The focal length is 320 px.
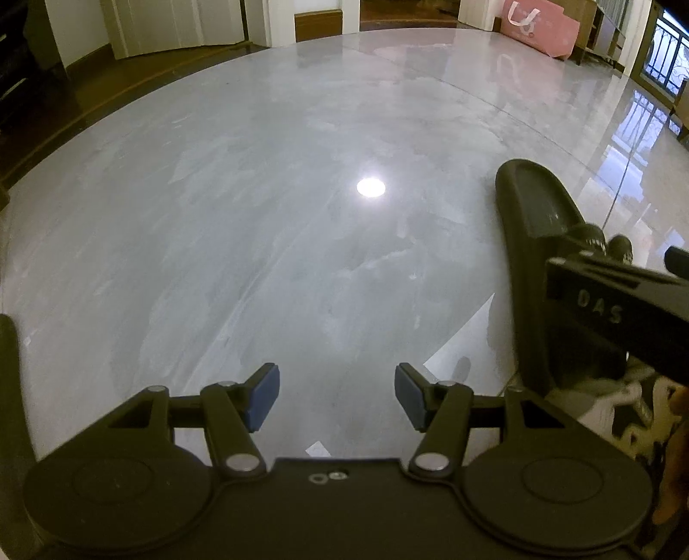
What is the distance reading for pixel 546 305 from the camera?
8.00 inches

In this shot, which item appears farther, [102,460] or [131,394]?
[131,394]

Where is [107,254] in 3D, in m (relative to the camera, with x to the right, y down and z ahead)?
(-0.252, -0.046, 0.280)

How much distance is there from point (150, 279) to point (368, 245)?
206mm

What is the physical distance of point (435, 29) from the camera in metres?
0.825

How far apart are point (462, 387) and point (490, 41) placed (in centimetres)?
132.9

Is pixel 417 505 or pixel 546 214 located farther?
pixel 546 214

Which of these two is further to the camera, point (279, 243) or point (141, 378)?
point (279, 243)

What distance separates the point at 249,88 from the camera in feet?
1.539

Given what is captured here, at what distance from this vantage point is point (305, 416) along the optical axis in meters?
0.210

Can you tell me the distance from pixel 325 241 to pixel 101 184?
1.157 feet

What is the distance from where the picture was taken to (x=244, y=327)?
9.55 inches

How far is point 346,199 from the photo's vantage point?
0.314 m

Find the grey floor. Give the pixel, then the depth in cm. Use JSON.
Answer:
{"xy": [259, 216], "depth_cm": 30.2}

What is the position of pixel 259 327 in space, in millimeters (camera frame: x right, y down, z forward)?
(-64, 23, 243)

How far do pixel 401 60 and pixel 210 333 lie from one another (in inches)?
26.89

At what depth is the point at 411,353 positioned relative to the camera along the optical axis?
23.4 cm

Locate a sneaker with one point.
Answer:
[620, 405]

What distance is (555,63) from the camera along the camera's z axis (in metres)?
0.827
